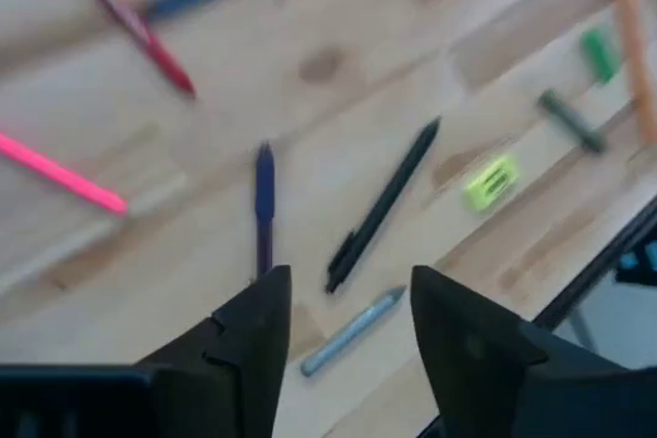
Prompt: Relative to the purple pen at (265,212), is the gripper on the left side?
Response: Nope.

Prompt: Can you tell me if the black pen at (381,206) is right or left of the purple pen at (265,212) in this shot?
Response: Right.

Prompt: As the camera sees it, how much left or right, up or down, and forward or back does the grey crayon at (349,334) need to travel to get to the black pen at (381,206)? Use mm.
Response: Right: 22 mm, up: 84 mm, forward: 9 mm.

Prompt: What vertical direction in the picture is the purple pen at (265,212) from the grey crayon, up or down?
Response: Up.

